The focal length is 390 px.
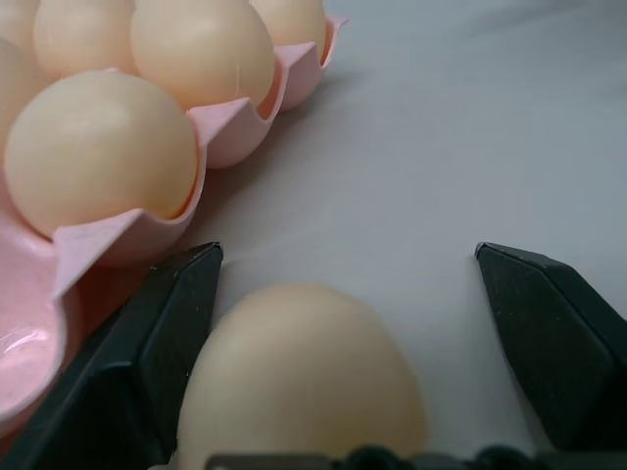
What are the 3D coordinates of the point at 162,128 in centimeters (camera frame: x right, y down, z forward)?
(-3.1, -2.2, 7.9)

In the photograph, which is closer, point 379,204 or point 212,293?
point 212,293

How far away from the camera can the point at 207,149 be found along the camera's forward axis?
0.304 feet

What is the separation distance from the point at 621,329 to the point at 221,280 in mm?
84

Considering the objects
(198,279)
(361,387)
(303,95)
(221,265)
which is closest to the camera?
(361,387)

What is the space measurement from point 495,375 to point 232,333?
0.057 meters

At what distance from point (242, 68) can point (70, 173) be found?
50 millimetres

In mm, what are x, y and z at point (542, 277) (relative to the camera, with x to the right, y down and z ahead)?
(44, 8, 73)

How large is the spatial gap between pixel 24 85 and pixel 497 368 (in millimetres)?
134

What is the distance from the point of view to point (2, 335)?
0.079 m

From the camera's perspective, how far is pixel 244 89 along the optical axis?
0.329 ft

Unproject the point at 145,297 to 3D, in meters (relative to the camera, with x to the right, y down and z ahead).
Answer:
(-0.031, 0.011, 0.070)

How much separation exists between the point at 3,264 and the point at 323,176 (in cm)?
8.6

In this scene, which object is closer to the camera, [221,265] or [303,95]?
[221,265]

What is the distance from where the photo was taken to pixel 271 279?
0.330 feet

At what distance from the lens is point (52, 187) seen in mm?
71

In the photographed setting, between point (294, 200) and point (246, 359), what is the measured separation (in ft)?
0.220

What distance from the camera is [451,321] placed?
3.53 inches

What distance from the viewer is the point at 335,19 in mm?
146

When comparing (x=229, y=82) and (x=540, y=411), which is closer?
(x=540, y=411)

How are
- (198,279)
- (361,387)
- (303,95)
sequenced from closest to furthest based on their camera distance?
(361,387), (198,279), (303,95)

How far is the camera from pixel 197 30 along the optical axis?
0.093 metres

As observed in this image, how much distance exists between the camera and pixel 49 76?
0.351ft
